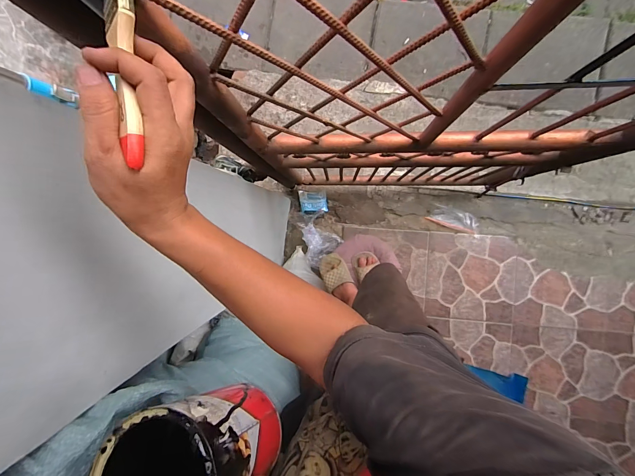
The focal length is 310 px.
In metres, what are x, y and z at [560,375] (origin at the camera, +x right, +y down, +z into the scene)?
(1.201, 0.679, 1.520)

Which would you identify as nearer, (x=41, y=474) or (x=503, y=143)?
(x=41, y=474)

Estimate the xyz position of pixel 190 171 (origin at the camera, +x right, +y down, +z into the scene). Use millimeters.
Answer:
(-236, -124, 571)

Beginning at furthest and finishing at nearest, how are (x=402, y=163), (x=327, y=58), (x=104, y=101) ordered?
(x=327, y=58) → (x=402, y=163) → (x=104, y=101)

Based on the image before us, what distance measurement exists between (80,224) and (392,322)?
516mm

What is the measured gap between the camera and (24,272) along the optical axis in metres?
0.290

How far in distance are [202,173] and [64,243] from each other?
31.1cm

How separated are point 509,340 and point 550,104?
132.3cm

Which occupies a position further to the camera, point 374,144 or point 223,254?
point 374,144

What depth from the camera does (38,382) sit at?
30.3cm

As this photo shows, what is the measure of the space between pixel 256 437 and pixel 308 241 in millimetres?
1219

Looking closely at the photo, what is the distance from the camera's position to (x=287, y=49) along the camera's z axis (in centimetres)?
184.2

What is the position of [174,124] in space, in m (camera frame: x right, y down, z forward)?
(-0.102, -0.081, 0.220)

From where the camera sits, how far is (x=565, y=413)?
1.530 meters

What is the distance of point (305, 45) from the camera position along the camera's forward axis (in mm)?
1798

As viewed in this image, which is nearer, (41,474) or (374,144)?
(41,474)

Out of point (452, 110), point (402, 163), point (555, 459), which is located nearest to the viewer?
point (555, 459)

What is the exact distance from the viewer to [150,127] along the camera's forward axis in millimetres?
210

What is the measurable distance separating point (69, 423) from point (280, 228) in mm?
1081

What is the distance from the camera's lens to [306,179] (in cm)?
139.4

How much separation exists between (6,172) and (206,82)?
0.242 meters

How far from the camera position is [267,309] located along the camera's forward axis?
283 mm

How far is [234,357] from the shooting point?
25.71 inches
